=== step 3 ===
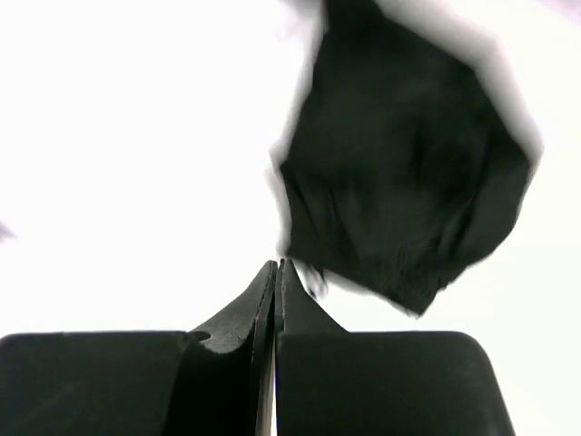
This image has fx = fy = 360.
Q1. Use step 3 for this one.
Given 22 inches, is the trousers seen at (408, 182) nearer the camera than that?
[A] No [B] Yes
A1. B

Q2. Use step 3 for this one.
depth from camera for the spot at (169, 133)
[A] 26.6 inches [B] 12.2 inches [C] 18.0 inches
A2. C

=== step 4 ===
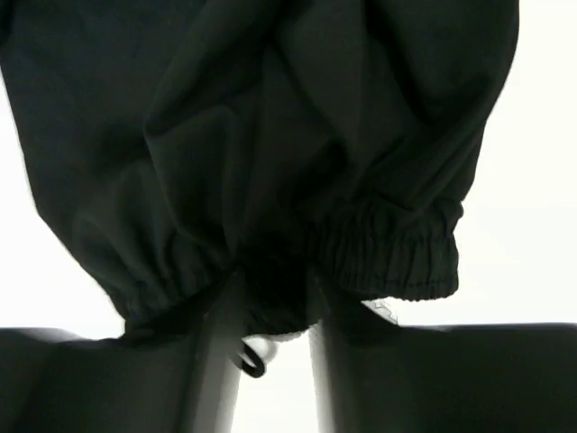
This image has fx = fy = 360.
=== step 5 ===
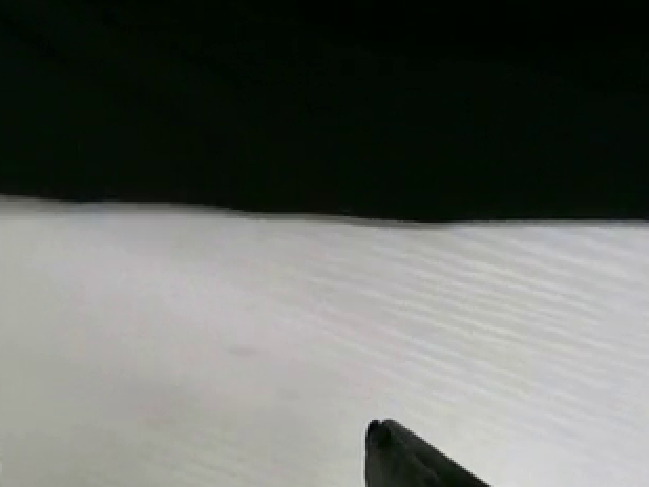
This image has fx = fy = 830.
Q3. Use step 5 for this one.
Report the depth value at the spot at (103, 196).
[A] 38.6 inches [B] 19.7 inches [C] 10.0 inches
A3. C

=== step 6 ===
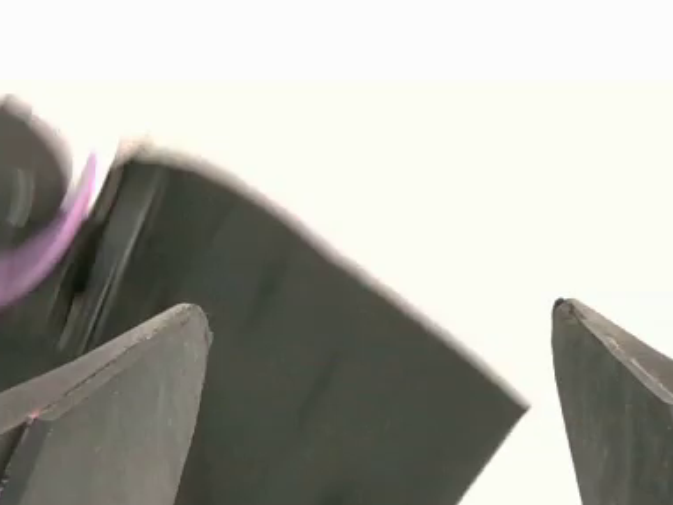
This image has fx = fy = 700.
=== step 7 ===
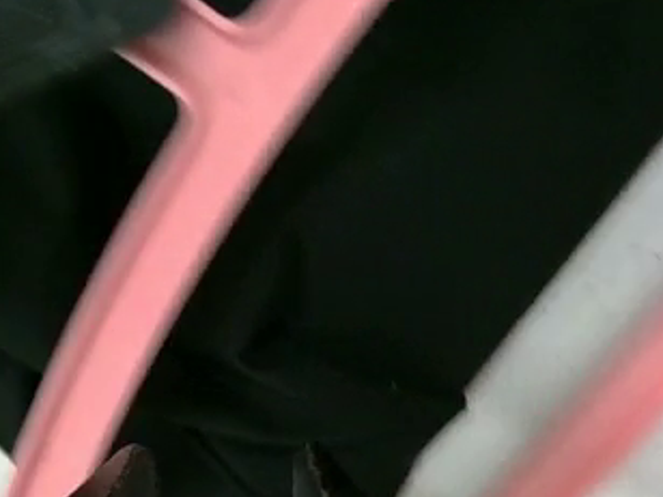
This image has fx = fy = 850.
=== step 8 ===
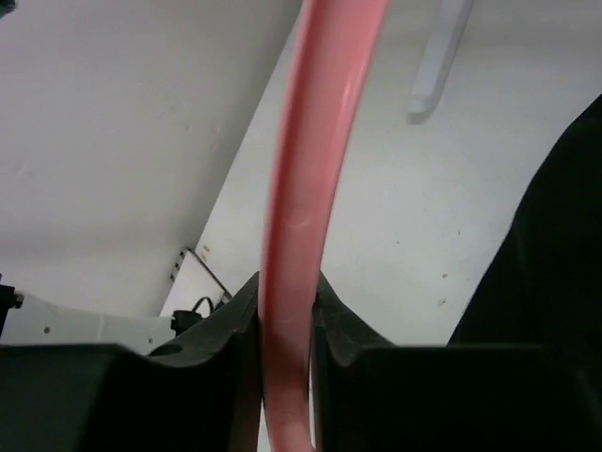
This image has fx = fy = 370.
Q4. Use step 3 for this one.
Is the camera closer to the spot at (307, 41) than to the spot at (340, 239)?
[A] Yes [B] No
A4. B

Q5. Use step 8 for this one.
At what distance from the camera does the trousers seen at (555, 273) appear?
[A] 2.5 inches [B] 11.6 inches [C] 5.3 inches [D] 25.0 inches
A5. B

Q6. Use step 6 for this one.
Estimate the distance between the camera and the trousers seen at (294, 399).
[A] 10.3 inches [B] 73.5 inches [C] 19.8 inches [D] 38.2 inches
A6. C

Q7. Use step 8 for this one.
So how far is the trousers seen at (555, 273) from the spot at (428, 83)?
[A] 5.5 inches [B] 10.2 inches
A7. B

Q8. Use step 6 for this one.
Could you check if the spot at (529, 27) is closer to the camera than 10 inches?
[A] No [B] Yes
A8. A

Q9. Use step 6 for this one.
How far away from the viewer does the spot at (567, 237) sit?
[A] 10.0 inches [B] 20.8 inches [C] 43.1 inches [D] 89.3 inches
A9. B

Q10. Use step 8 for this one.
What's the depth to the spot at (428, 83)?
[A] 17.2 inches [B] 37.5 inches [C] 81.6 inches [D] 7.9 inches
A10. A

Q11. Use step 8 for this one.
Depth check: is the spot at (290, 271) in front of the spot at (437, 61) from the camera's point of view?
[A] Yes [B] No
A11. A

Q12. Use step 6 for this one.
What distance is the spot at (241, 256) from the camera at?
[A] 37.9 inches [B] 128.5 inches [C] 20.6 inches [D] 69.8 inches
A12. C

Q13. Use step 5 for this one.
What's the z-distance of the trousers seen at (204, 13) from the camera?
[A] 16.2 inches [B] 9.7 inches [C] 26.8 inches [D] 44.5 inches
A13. B

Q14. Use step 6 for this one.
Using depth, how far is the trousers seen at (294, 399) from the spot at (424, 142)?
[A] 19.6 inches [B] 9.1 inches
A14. B

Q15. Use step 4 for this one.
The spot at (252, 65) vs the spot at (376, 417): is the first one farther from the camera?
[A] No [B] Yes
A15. B

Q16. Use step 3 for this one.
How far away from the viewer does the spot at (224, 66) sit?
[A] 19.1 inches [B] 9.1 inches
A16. A

